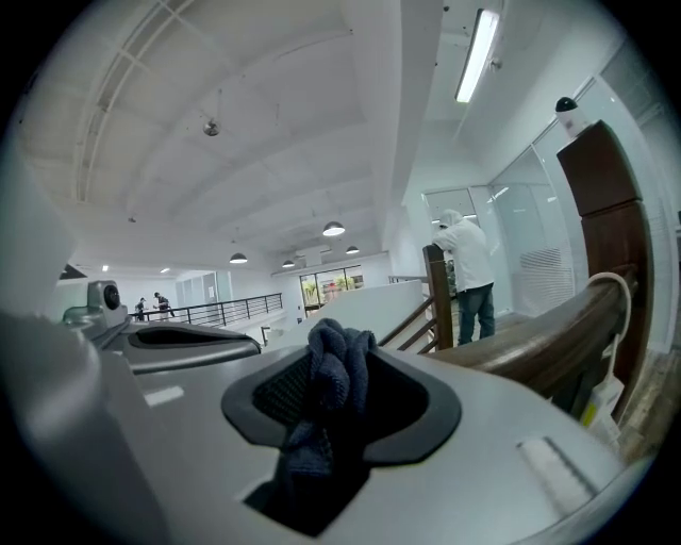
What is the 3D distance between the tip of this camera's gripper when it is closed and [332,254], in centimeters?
617.2

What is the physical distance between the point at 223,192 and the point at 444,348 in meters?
4.893

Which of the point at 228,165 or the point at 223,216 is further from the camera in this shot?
the point at 223,216

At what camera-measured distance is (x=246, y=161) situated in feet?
8.181

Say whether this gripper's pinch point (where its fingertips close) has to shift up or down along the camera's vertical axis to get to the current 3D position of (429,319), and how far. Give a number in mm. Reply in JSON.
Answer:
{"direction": "down", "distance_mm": 453}

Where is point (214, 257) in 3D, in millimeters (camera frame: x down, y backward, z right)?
(-363, -4545, -4361)

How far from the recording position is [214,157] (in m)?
2.113

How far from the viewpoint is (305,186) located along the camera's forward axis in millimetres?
3687

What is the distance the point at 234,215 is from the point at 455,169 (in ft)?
18.319

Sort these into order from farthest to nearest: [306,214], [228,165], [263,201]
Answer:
[306,214]
[263,201]
[228,165]

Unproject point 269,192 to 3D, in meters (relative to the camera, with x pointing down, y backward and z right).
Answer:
(-1.891, -3.585, -1.852)

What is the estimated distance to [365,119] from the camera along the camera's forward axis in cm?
210.0

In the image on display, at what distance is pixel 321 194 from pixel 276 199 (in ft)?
4.080

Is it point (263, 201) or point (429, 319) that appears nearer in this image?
point (429, 319)

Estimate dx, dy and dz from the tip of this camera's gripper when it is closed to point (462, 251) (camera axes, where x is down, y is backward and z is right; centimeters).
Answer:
(-19.6, -113.2, 106.0)

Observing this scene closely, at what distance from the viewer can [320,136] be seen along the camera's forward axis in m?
2.372

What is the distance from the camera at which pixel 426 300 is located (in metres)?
1.384

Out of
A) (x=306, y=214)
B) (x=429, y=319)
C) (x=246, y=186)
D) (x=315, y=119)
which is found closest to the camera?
(x=429, y=319)

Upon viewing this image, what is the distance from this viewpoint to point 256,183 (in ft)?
10.379

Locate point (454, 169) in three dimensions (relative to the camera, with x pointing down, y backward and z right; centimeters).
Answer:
(-174.4, -225.5, 196.9)

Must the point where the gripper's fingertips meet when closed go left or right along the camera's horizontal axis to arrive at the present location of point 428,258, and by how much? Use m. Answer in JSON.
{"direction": "right", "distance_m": 0.751}

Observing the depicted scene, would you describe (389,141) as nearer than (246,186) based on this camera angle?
Yes

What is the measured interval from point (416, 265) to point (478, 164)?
2290 millimetres

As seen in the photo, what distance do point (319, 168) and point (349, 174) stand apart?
0.740 metres

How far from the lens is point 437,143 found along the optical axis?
2.173 meters

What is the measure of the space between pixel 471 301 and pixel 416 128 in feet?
5.161

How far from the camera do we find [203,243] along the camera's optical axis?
4116mm
